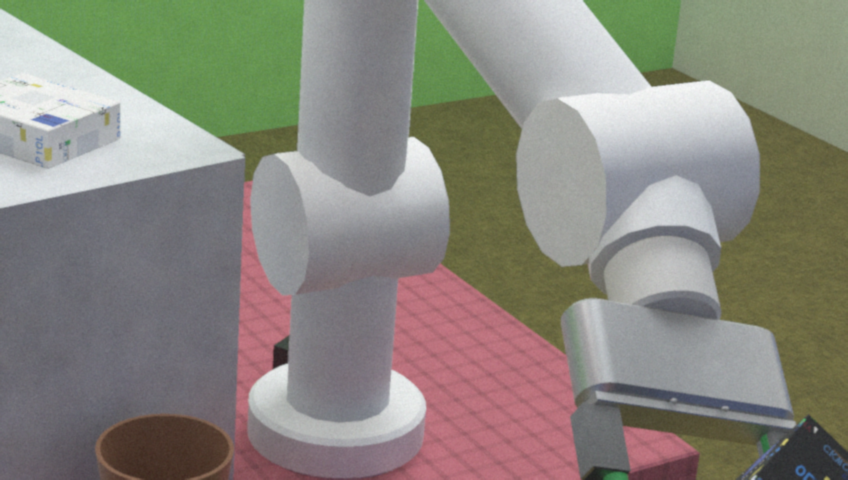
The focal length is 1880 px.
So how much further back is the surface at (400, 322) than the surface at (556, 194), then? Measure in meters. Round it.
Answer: 0.5
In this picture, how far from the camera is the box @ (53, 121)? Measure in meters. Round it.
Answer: 1.2
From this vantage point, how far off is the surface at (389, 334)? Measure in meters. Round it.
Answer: 1.4
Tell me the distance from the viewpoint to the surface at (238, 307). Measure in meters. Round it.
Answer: 1.3
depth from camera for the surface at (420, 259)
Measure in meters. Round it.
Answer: 1.4
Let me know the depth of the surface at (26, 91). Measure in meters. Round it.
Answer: 1.3
